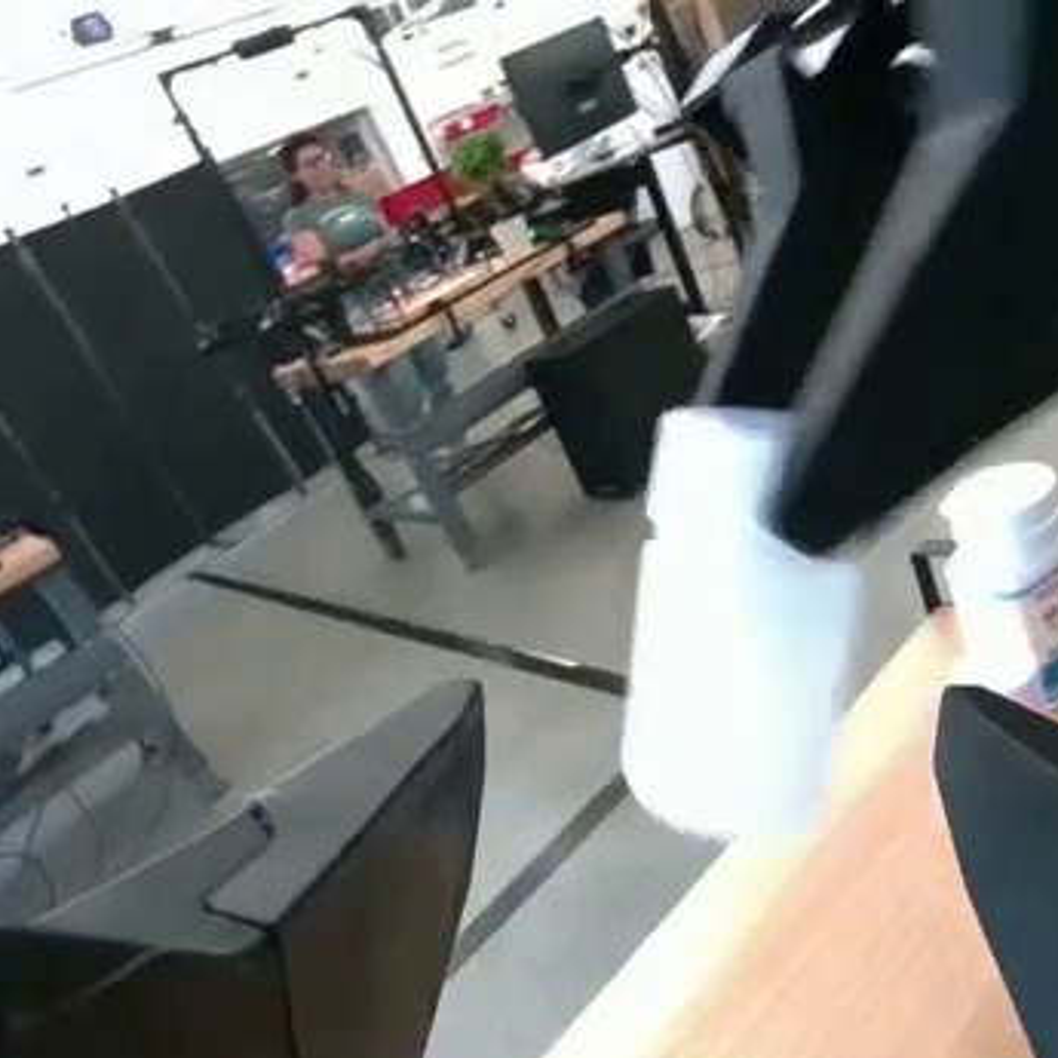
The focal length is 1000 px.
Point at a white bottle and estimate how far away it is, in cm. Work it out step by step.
Position in the image: (1019, 571)
Endpoints: (1017, 463), (1027, 663)
Apparent size = √((1027 − 1017)² + (663 − 463)²) = 200 px
Actual size ≈ 7.3 cm
Depth = focal length × actual size / apparent size = 1000 × 7.3 / 200 = 36.5 cm
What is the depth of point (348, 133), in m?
3.856
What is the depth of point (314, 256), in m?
3.541
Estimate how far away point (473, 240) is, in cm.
360.8
